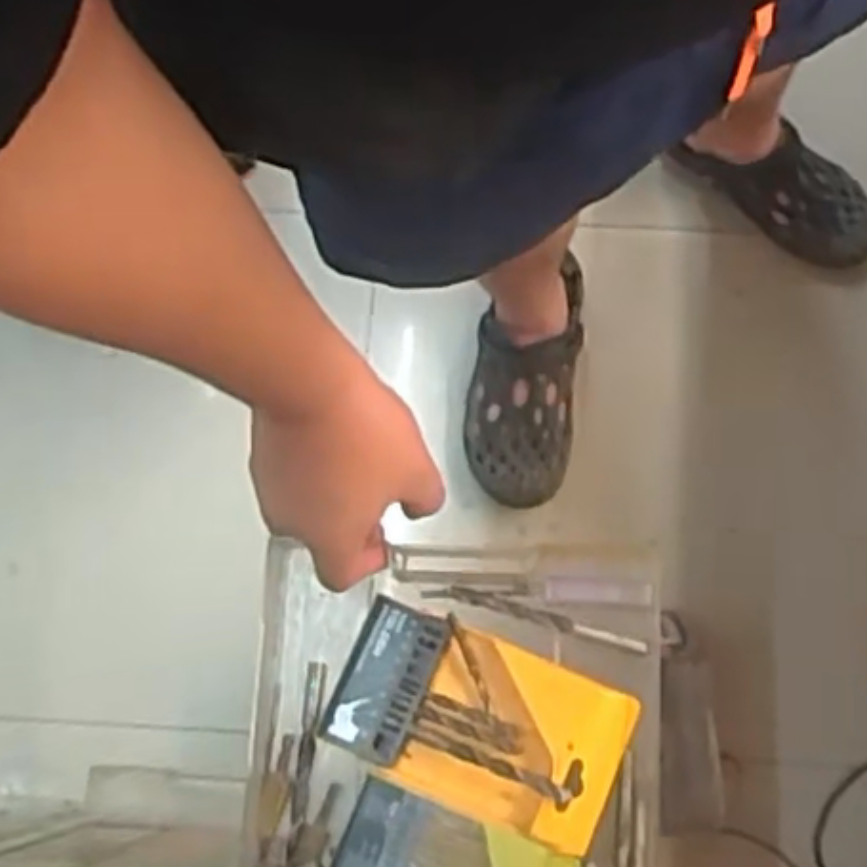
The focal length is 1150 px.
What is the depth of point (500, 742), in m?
0.663
